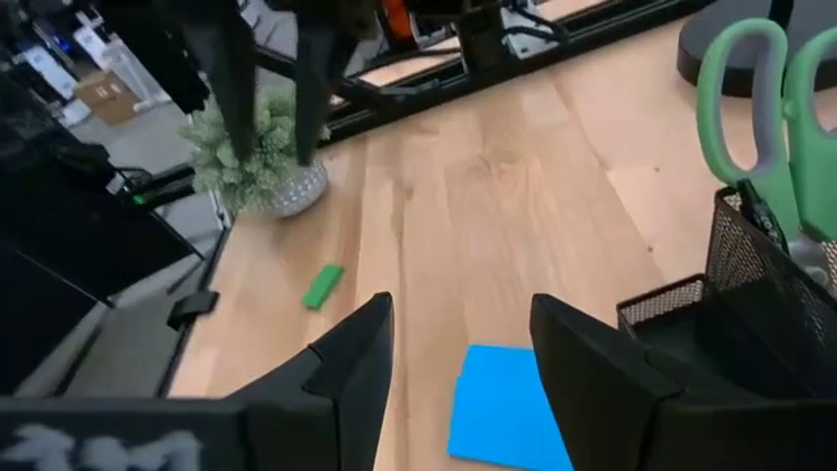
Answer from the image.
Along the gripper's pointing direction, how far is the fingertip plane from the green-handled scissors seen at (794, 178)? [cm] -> Approx. 8.7 cm.
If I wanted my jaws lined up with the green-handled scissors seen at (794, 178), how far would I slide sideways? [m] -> About 0.154 m to the right.
